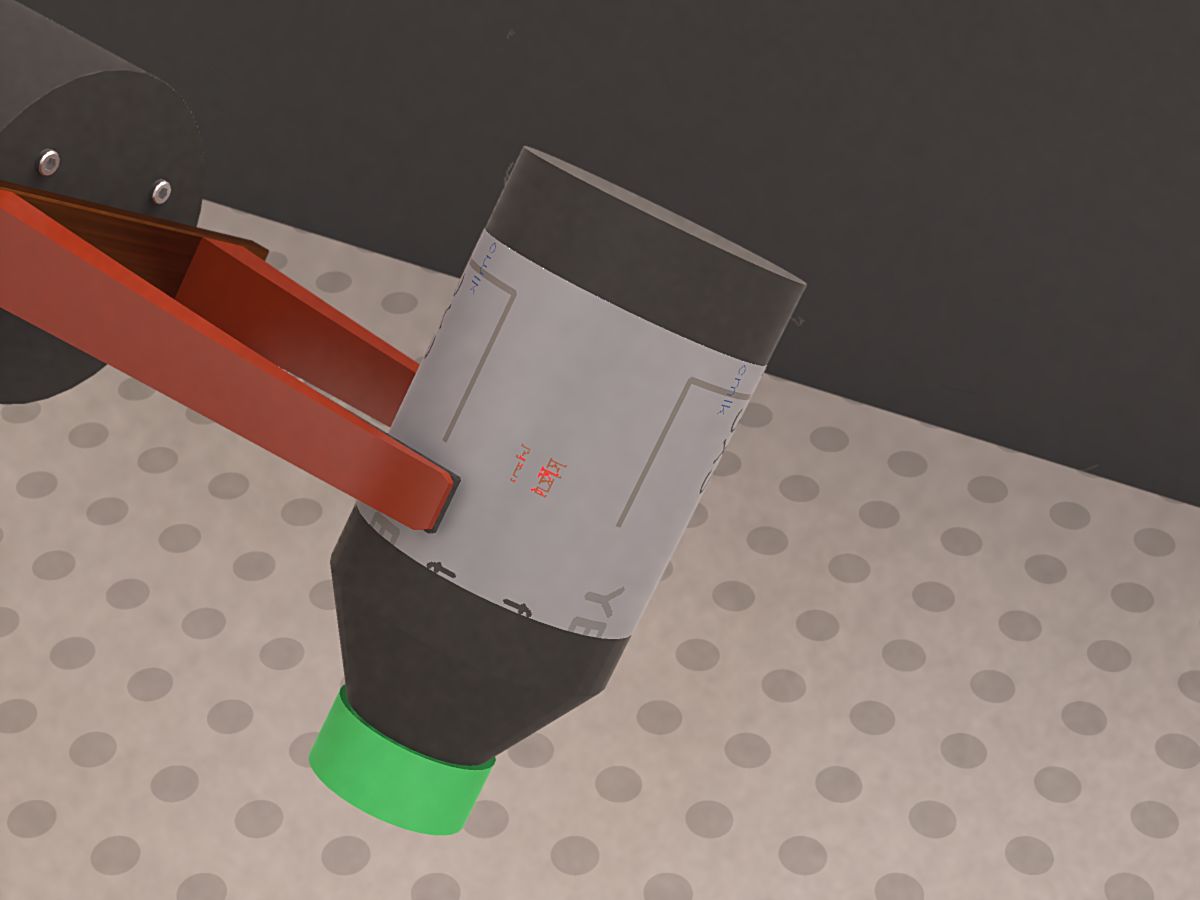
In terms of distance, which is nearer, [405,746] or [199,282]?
[405,746]

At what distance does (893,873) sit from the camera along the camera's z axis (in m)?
0.510

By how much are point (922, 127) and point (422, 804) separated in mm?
305

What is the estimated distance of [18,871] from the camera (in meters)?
0.505

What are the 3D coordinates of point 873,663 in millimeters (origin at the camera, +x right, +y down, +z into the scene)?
(76, 59, 564)

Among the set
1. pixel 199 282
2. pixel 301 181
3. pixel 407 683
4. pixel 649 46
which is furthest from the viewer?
pixel 301 181

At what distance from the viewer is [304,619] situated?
572 mm

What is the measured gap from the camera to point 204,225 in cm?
71.5

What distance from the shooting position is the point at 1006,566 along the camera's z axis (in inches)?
23.37

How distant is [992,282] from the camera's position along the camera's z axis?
0.599 metres

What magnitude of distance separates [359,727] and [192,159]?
0.428 feet

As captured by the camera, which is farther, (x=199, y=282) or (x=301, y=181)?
(x=301, y=181)

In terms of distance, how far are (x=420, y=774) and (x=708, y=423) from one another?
77 mm

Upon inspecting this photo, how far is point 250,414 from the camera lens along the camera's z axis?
32.9 cm

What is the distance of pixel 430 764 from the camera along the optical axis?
34.2 cm

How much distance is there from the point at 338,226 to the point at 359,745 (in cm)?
38.7

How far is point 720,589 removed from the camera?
0.584 meters

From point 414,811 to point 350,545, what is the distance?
0.046m

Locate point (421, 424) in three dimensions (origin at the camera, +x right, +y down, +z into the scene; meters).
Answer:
(-0.029, -0.004, 0.331)

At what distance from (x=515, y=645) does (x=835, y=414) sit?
1.089ft

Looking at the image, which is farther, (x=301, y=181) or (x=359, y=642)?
(x=301, y=181)

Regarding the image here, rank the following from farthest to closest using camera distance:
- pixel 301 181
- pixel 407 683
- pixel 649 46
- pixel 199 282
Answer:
1. pixel 301 181
2. pixel 649 46
3. pixel 199 282
4. pixel 407 683

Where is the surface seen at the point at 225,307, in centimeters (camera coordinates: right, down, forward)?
(-7.5, -2.9, 41.0)
